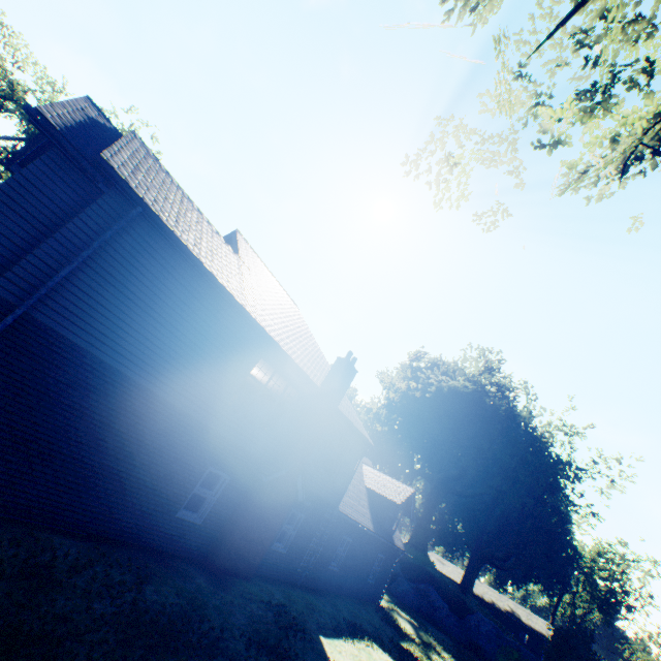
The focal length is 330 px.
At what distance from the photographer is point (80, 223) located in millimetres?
7242

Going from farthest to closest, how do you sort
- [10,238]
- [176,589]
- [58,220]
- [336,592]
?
1. [336,592]
2. [176,589]
3. [58,220]
4. [10,238]

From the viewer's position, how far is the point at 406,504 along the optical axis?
74.1ft

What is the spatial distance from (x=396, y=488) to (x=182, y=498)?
52.1ft

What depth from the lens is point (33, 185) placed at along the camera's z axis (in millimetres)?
7000

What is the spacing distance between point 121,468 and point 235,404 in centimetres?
1551

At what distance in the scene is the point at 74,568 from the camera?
6.46 m

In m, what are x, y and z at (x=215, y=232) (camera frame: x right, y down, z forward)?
(-4.19, -3.56, 12.04)

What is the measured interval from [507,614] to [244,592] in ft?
212

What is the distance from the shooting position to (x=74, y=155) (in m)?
6.87

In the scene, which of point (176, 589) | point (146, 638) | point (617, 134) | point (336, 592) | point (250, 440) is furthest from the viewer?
point (336, 592)

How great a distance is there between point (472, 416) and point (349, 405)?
3198cm

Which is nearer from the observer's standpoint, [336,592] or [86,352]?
[86,352]

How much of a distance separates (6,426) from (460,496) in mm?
52990

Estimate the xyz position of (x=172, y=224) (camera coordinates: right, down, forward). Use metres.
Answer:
(-4.14, -2.78, 8.69)

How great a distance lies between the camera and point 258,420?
21.9 metres

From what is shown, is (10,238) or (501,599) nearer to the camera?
(10,238)

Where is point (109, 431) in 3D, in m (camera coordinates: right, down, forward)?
(-5.51, 2.52, 8.26)

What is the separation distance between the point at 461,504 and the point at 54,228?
5877 centimetres

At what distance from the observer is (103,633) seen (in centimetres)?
576

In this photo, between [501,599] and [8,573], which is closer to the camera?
[8,573]

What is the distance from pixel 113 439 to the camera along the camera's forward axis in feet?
27.3

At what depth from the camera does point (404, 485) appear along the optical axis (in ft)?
73.1
